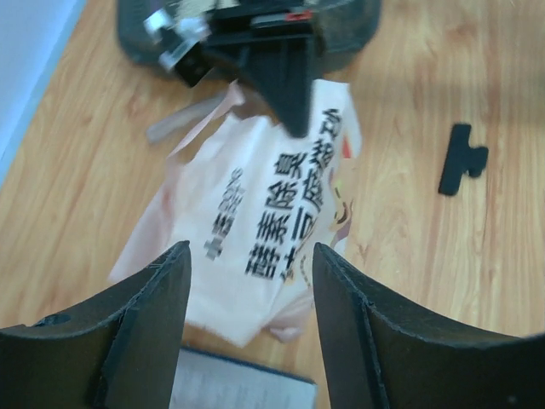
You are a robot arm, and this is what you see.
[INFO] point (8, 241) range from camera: 47 cm.
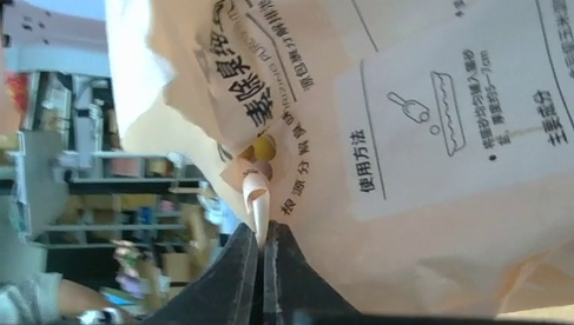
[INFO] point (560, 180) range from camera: 14 cm.
